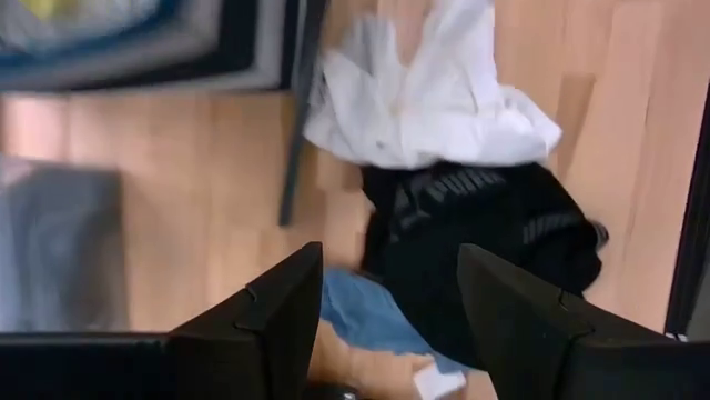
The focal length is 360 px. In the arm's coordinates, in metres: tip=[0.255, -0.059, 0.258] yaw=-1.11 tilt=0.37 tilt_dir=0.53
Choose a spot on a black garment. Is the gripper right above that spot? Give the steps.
Black garment: at (488, 222)
Going straight down, the gripper lands at: (377, 228)
Offset right in the picture ≈ 0.093 m
Offset up in the picture ≈ 0.006 m
Picture right, in the arm's axes = (cos(yaw), sin(yaw)) = (cos(-1.11), sin(-1.11)) = (0.445, -0.896)
Picture up, in the arm's axes = (-sin(yaw), cos(yaw)) = (0.896, 0.445)
Move = offset right · picture right + offset up · picture up = 0.093 · (0.445, -0.896) + 0.006 · (0.896, 0.445) = (0.047, -0.081) m
New position = tip + move = (0.255, -0.059) + (0.047, -0.081) = (0.302, -0.140) m
Length of the move = √(0.047² + (-0.081)²) = 0.094 m
Lined up (within 0.02 m)? 0.094 ≥ 0.02, so no
